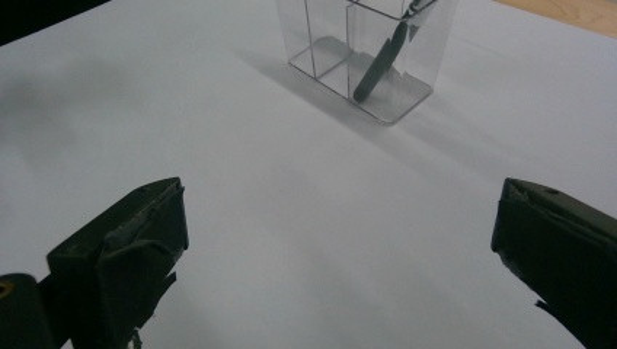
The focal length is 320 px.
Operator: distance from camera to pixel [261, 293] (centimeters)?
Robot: 18.2 cm
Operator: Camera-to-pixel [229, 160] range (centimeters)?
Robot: 24.1 cm
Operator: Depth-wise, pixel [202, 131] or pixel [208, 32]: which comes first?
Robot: Pixel [202, 131]
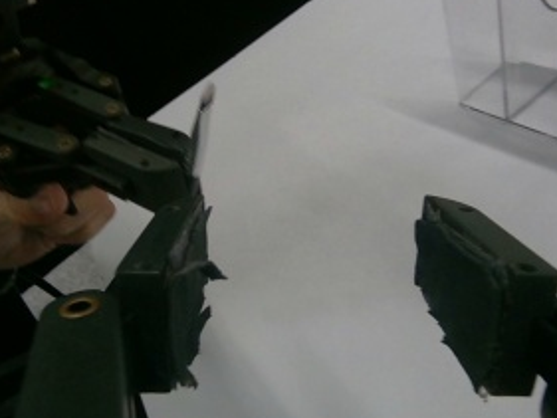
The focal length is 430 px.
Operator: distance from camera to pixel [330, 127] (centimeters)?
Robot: 36.3 cm
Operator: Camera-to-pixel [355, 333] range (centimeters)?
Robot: 23.7 cm
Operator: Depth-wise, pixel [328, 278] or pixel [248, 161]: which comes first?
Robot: Pixel [328, 278]
